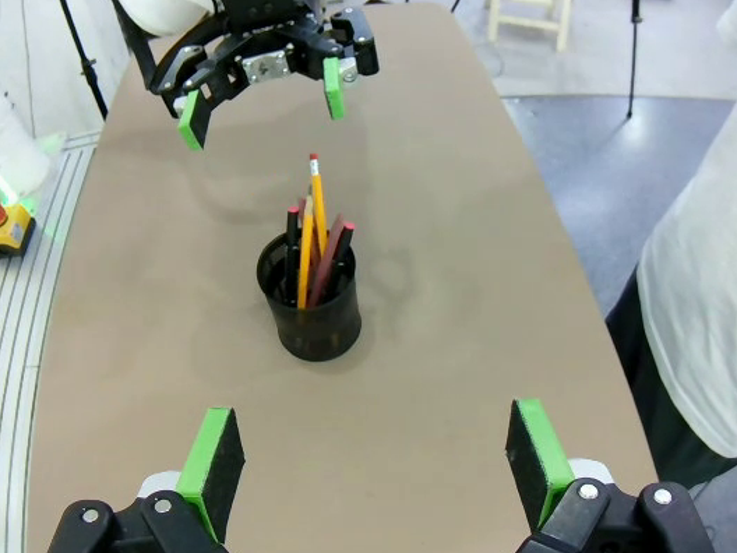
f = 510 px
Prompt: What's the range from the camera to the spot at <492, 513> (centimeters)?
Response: 39

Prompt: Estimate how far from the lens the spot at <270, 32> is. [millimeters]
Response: 331

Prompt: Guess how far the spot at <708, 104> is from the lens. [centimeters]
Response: 219

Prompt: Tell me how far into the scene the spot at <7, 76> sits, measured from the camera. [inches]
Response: 35

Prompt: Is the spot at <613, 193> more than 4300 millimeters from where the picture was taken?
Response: nope

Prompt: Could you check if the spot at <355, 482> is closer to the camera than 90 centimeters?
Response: yep

